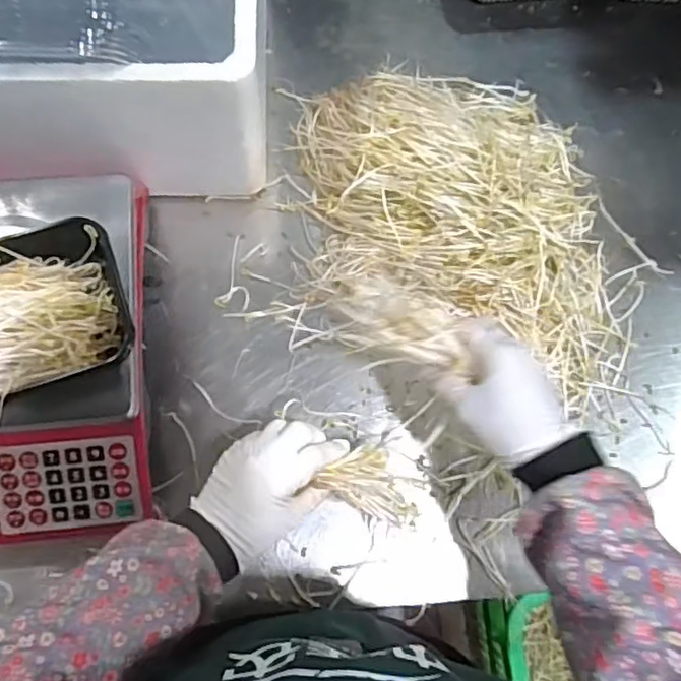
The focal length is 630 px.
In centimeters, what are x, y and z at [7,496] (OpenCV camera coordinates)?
(-27.9, 13.0, 52.7)

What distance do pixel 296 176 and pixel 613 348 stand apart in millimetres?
376

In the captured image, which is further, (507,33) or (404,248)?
(507,33)

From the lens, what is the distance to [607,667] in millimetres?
393

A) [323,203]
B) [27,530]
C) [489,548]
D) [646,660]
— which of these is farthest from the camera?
[323,203]

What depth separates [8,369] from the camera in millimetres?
453

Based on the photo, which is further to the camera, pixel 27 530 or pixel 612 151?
pixel 612 151

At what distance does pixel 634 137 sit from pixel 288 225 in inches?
16.26

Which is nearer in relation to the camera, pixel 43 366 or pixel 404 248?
pixel 43 366

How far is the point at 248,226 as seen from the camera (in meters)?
0.659

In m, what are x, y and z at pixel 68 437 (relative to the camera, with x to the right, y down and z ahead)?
(-0.223, 0.079, 0.514)

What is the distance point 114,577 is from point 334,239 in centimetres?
37.9

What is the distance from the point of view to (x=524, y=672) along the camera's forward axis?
77.6 cm

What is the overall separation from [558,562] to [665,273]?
0.399 metres

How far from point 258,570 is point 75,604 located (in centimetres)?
19.6

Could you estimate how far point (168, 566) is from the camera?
440 millimetres

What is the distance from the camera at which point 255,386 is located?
2.028 feet

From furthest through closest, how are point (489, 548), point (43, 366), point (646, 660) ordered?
point (489, 548), point (43, 366), point (646, 660)

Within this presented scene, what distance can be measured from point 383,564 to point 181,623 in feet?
0.700

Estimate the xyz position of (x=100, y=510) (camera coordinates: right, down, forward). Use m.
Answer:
(-0.206, 0.145, 0.540)

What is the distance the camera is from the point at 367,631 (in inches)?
18.95

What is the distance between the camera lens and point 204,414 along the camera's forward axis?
0.610m

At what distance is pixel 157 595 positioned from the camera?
1.419 feet
